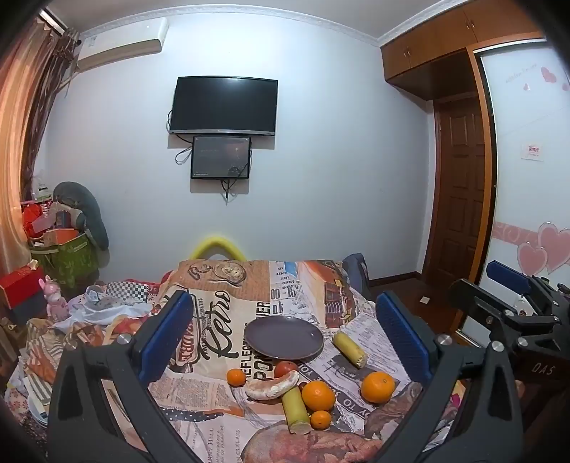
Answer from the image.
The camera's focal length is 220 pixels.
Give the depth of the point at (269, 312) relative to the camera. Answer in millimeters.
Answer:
630
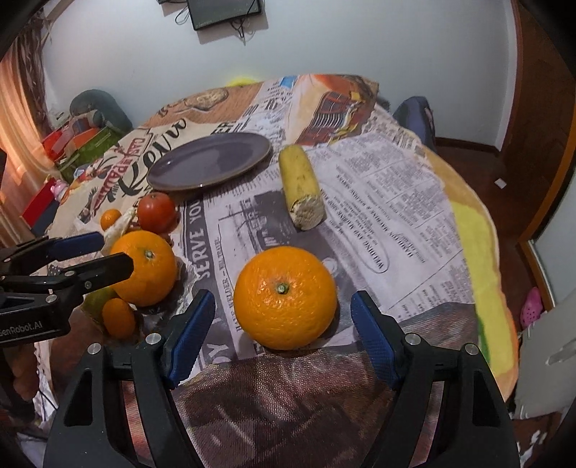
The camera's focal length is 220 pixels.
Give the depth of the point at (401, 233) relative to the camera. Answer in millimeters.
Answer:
183
